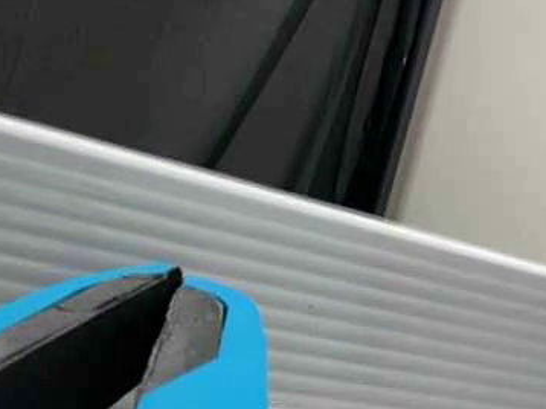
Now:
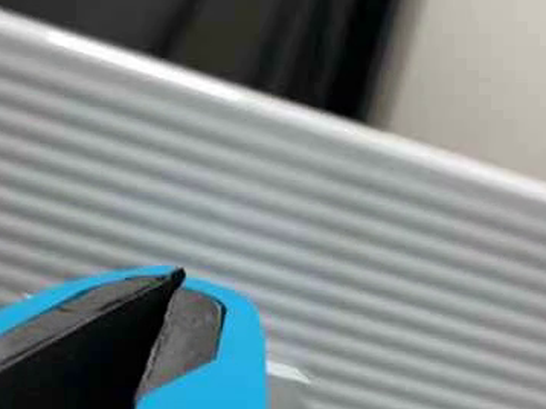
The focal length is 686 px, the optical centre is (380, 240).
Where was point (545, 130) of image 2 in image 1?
[536, 215]
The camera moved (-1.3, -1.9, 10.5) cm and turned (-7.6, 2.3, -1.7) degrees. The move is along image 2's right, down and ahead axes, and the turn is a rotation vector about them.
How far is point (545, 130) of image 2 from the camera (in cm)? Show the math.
Same point in image 1: (536, 215)
Lens distortion: small
Corrected for the turn = (536, 215) rotated by (7.6, -2.3, 1.7) degrees = (511, 128)
Disparity in x = 511 − 545 = -34 px
Pixels from centre = 511 − 380 = 131 px
Depth = (focal length × move right − pixels from centre × move ahead) / disparity = (686 × (-1.3) − 131 × 10.5) / (-34) = (-891.8 − 1375.5) / (-34) = -2267.3 / (-34) = 66.7 cm
